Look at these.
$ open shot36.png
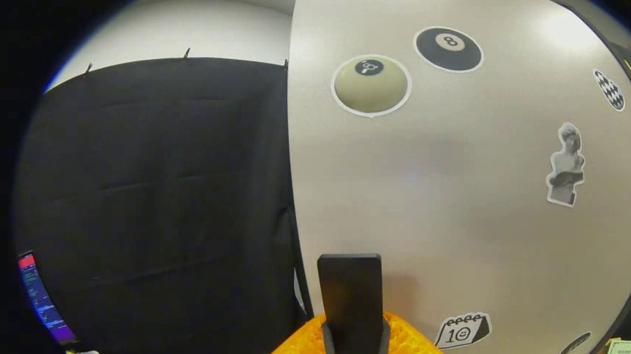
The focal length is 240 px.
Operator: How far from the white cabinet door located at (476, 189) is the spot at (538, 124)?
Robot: Roughly 0.07 m.
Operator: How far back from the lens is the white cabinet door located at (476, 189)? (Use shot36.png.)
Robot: That's 0.11 m.
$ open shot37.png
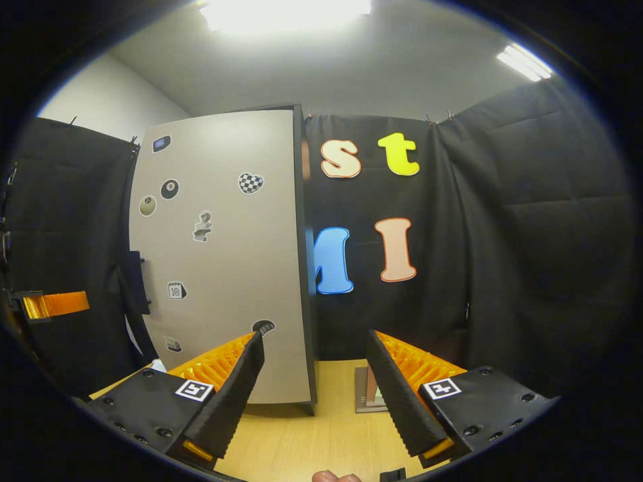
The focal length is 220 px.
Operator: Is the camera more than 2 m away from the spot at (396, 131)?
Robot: no
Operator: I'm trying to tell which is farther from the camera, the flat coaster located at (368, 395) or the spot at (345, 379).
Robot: The spot at (345, 379) is the farther one.
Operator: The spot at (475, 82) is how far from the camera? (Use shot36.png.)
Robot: Roughly 0.11 m from the viewpoint.
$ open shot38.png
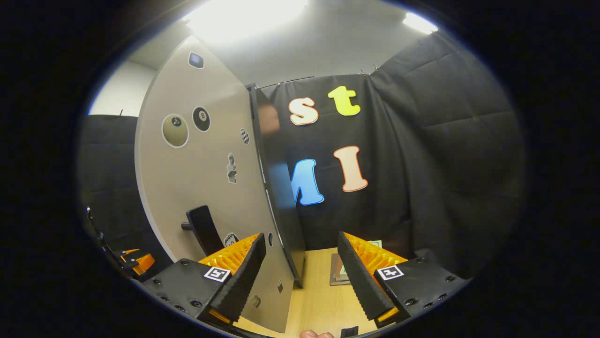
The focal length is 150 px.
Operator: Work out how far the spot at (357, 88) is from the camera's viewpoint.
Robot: It's about 0.98 m away.
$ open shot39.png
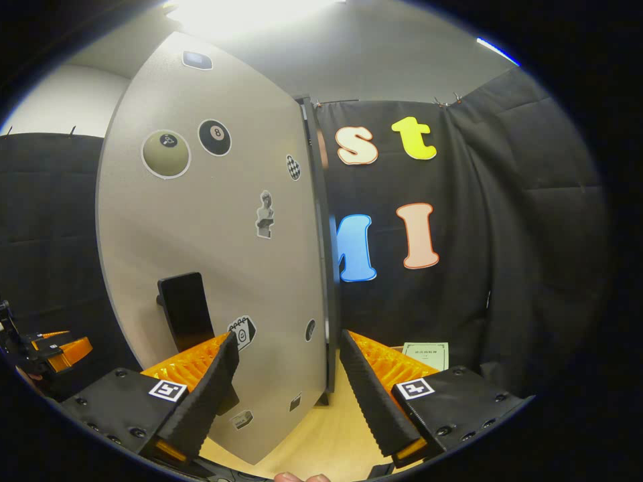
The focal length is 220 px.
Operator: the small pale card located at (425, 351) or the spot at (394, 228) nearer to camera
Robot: The small pale card located at (425, 351), by the look of it.
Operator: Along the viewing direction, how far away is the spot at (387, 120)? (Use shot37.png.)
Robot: Maybe 1.09 m.
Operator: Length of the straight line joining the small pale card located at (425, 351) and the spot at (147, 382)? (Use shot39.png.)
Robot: My estimate is 0.75 m.
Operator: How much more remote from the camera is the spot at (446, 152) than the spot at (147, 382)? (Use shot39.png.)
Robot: 0.86 m, approximately.
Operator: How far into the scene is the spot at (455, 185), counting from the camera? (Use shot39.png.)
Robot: It's roughly 0.88 m from the lens.
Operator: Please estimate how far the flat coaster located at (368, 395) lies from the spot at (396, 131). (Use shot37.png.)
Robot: Best guess: 1.43 m.
